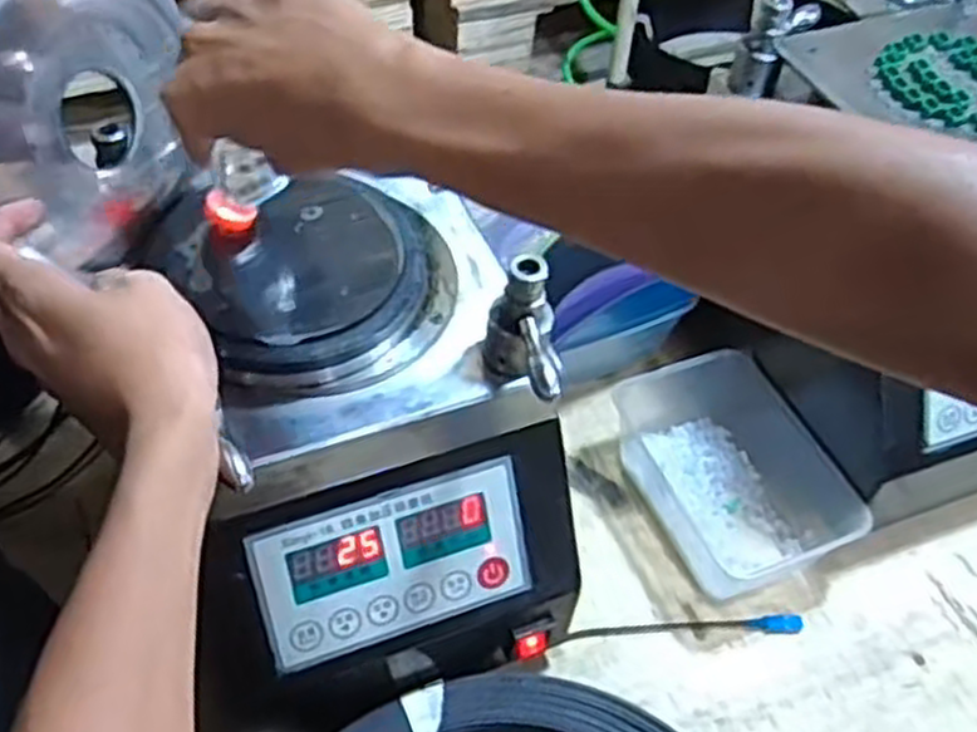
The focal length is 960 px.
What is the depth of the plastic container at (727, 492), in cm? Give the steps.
Edge pixels: (660, 367), (793, 575)
Actual size ≈ 18.3 cm
Size in pixels = √((793 - 660)² + (575 - 367)²) = 247 px
Depth = focal length · actual size / size in pixels = 960 · 18.3 / 247 = 71.1 cm
